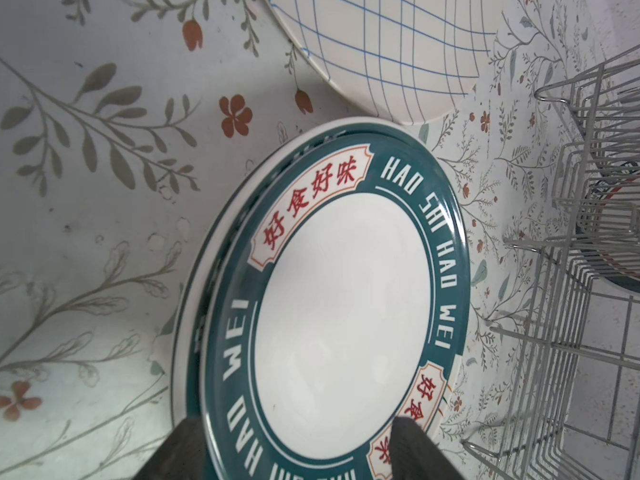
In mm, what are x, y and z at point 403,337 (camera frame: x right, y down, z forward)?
(52, 59, 205)

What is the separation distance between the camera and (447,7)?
223 millimetres

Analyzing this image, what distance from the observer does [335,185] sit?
14.7 centimetres

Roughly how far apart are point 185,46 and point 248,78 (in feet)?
0.087

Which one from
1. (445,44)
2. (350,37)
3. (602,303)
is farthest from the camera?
(602,303)

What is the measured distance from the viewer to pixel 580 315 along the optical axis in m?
0.495

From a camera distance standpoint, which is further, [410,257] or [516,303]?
[516,303]

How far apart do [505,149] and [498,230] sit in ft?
0.236

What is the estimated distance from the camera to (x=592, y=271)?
1.500 ft

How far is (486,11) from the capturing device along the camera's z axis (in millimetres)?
249

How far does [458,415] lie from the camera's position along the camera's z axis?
302 millimetres

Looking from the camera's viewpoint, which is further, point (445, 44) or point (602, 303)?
point (602, 303)

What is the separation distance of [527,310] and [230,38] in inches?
16.16

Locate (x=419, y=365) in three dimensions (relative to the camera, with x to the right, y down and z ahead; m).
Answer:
(0.064, 0.077, 0.211)

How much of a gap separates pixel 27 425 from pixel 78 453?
20 mm

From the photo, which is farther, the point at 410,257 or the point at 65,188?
the point at 410,257

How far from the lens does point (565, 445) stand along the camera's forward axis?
613 millimetres

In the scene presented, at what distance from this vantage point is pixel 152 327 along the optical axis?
119 millimetres

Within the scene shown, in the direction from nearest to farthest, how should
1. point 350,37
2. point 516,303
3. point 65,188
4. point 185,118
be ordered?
point 65,188 < point 185,118 < point 350,37 < point 516,303

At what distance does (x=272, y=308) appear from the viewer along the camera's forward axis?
143 mm

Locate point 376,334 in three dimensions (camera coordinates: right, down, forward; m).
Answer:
(0.032, 0.053, 0.191)

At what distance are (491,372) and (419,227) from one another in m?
0.233

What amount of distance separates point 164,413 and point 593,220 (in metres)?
0.550
